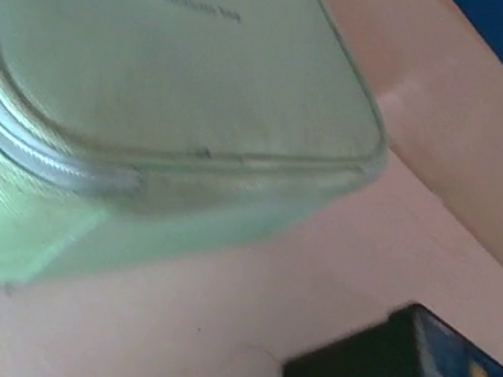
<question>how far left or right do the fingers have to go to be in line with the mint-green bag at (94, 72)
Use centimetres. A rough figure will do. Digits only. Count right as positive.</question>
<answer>-6</answer>
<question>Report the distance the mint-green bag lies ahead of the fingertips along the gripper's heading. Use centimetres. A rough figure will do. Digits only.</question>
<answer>11</answer>
